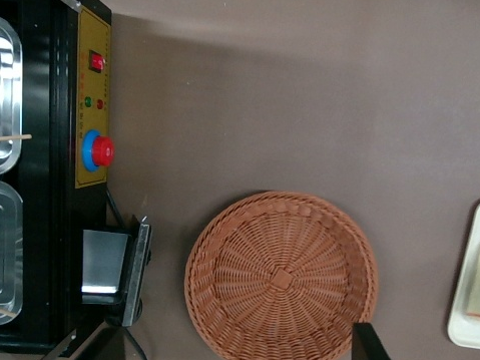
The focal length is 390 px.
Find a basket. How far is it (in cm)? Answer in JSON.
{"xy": [283, 269], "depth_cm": 62.8}
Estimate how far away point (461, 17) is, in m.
0.60
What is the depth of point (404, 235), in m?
0.64
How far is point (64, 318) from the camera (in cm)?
50.9
